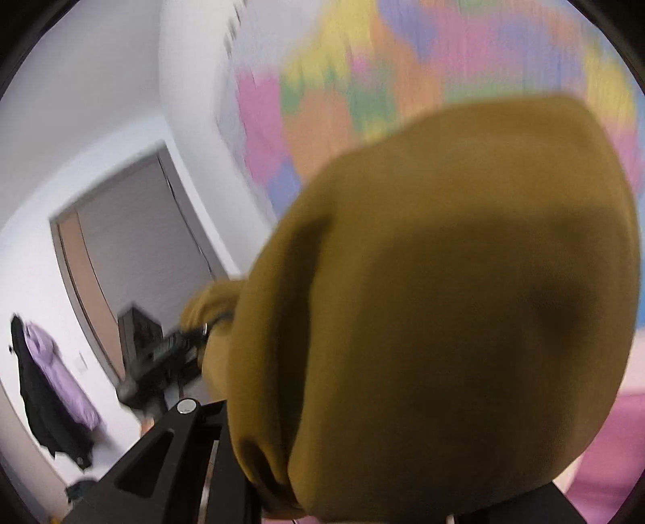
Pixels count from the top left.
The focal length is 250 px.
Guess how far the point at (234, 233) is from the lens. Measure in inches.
Approx. 33.8 inches.
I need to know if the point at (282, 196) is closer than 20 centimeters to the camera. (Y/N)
N.
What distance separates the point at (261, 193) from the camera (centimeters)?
Approx. 48.4 centimeters.
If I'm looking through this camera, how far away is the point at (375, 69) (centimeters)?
Approx. 15.7 centimeters.
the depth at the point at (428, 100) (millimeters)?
Approx. 144 millimeters.
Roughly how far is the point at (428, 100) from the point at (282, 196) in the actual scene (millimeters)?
Approx. 313 millimeters.
